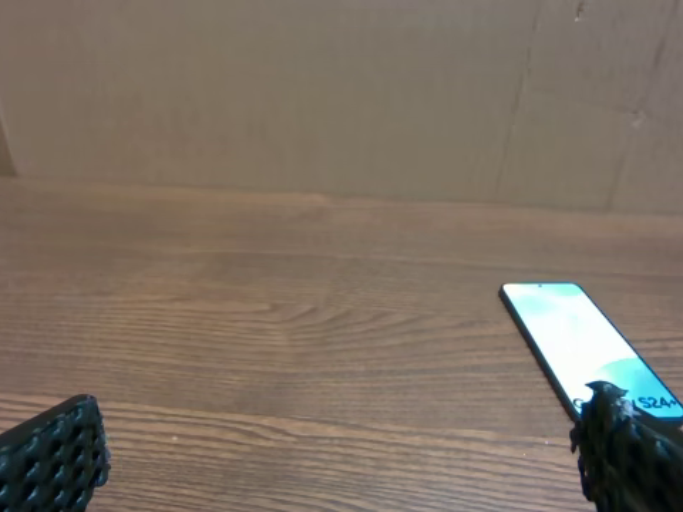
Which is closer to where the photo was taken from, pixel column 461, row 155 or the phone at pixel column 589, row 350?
The phone at pixel column 589, row 350
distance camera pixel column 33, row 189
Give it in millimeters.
611 millimeters
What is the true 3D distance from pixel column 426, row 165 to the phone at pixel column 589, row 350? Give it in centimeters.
31 centimeters
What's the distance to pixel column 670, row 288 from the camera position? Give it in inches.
18 inches
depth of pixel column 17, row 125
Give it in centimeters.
59 centimeters
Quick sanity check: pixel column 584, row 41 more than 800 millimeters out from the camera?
No
